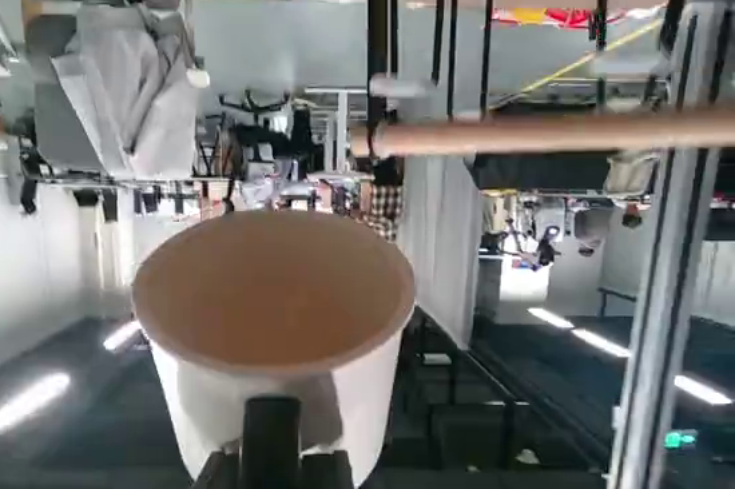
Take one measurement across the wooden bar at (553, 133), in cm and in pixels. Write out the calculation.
True span ≈ 1.4 cm
Edge pixels: (553, 116), (554, 152)
Span in pixels = sqrt((554 - 553)^2 + (152 - 116)^2) = 36 px
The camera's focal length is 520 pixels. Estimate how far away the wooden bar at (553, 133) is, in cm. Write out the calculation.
Depth = focal length * true span / span in pixels = 520 * 1.4 / 36 = 20.2 cm
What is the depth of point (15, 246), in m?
6.408
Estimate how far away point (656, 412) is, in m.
0.607
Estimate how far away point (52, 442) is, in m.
4.799
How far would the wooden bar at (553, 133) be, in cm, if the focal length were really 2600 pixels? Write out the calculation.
Depth = focal length * true span / span in pixels = 2600 * 1.4 / 36 = 101.1 cm
